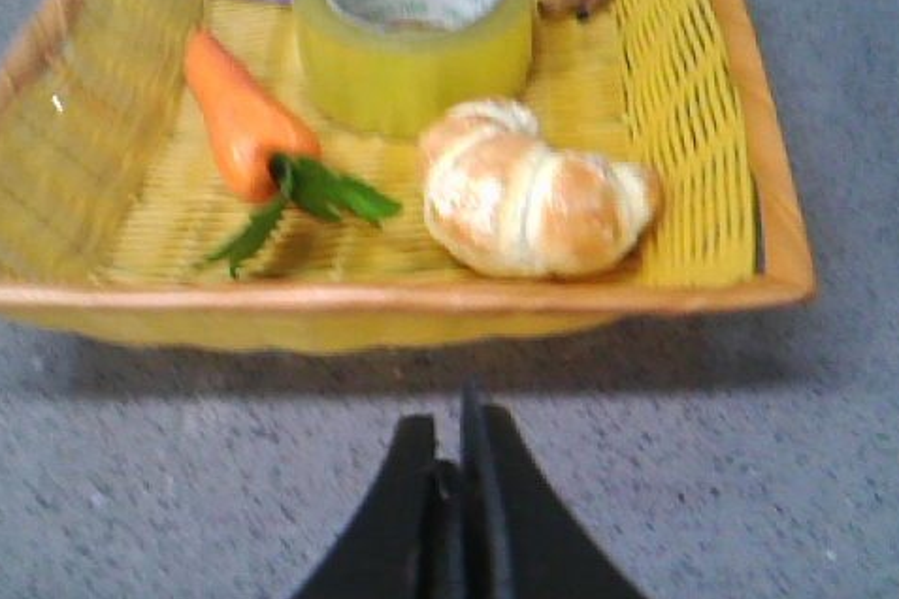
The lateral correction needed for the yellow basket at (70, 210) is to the left.
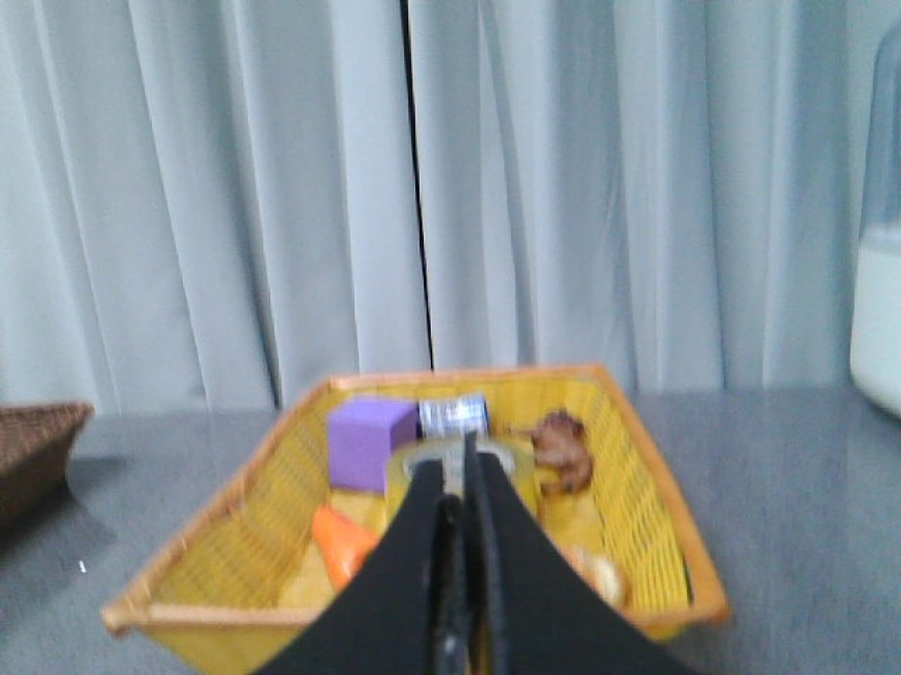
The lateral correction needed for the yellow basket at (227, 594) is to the left.
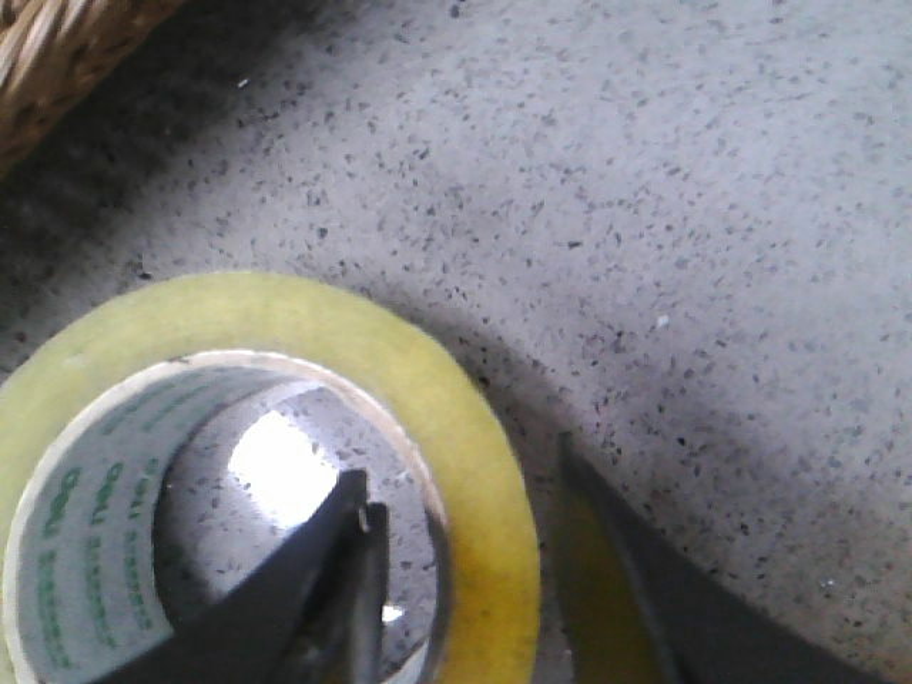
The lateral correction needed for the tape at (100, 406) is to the left.
